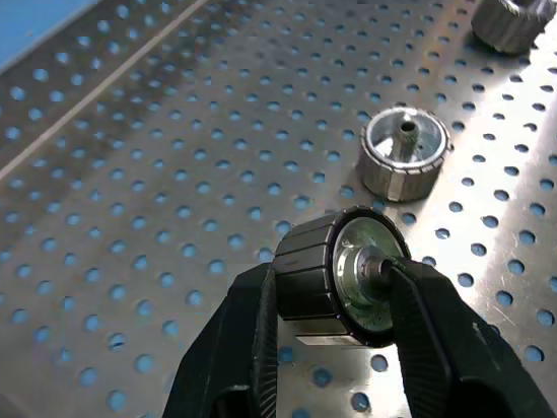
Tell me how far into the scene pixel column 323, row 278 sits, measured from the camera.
3.7 in
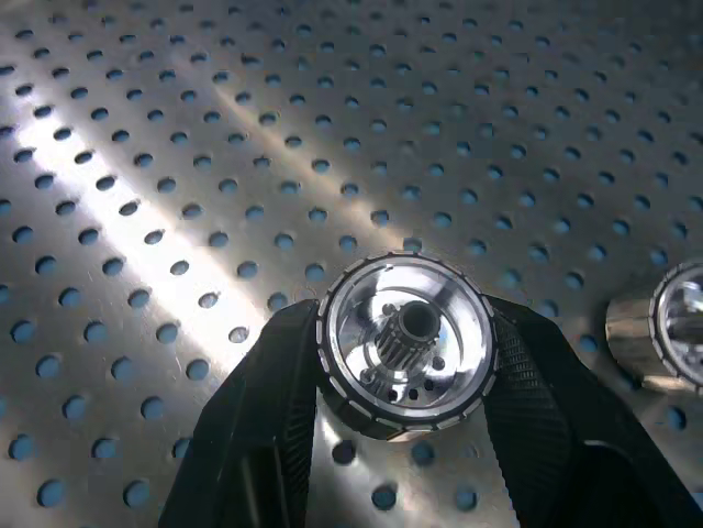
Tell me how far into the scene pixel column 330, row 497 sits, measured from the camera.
4.9 in
